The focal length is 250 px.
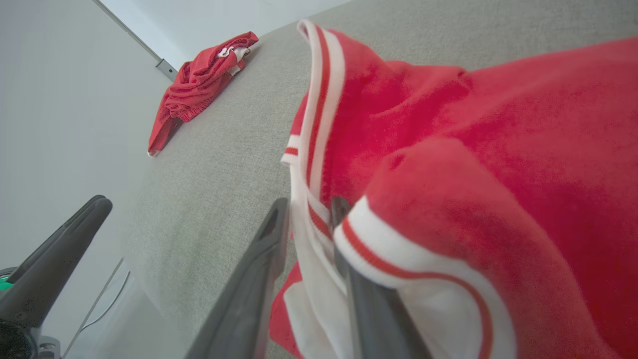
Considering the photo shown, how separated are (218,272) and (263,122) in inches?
5.98

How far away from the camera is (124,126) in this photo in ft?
2.98

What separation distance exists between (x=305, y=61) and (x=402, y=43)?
11.7 cm

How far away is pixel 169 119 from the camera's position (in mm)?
416

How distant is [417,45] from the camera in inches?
7.32

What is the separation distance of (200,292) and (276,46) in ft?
1.13

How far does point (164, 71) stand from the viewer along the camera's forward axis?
97.2 centimetres

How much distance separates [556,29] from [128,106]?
1204 millimetres

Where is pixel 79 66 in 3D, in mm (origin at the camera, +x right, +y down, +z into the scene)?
(-809, -440, 776)

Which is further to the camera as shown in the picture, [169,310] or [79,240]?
[169,310]

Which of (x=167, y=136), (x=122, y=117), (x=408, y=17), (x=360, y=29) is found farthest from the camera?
(x=122, y=117)

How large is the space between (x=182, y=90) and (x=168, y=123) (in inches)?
3.18

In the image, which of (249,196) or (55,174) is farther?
(55,174)

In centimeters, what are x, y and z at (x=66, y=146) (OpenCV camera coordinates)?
(-81.3, -16.1, 74.6)

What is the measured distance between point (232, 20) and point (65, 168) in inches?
27.56

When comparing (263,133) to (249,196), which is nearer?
(249,196)

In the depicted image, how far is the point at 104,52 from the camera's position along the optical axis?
0.83m

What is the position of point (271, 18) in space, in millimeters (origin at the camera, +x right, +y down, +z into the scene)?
(-126, -458, 619)

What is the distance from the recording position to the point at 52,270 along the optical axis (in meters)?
0.14

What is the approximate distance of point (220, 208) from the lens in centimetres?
23.4

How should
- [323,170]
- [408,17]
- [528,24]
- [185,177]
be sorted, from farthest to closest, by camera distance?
[185,177], [408,17], [528,24], [323,170]

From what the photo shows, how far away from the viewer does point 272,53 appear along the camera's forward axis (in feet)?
1.17

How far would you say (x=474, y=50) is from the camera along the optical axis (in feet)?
0.51
